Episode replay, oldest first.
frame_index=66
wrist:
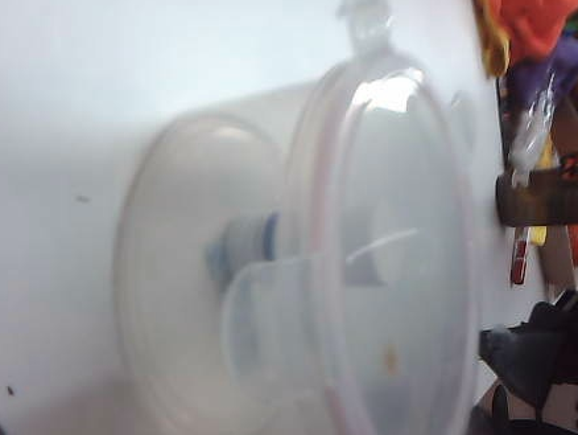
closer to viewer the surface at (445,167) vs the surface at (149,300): the surface at (149,300)
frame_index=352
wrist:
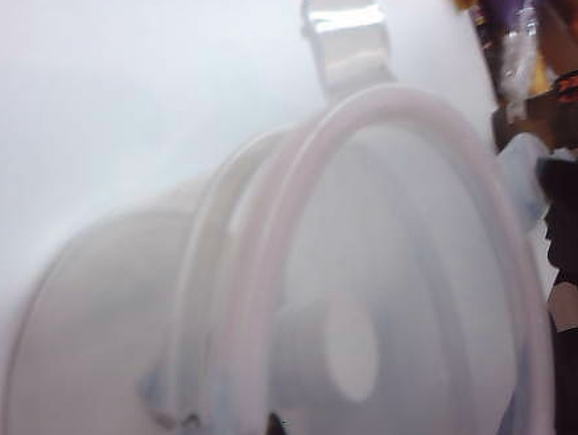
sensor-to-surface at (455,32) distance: 65.2 cm
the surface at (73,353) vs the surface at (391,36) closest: the surface at (73,353)
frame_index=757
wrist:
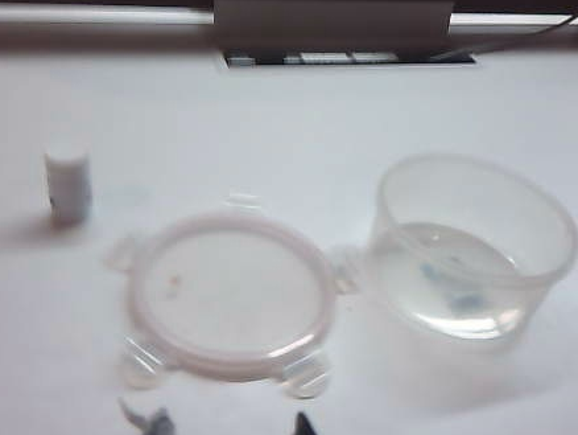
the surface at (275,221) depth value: 53.2 cm
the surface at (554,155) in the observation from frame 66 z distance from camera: 85.8 cm
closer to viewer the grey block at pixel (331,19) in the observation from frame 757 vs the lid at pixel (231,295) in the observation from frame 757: the lid
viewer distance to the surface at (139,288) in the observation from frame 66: 20.5 cm
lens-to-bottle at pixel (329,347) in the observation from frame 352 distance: 16.7 cm
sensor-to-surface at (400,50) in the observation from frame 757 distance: 87.0 cm
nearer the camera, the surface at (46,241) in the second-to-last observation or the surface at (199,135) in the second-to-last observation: the surface at (46,241) in the second-to-last observation
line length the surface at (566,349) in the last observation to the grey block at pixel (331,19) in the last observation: 56.3 cm
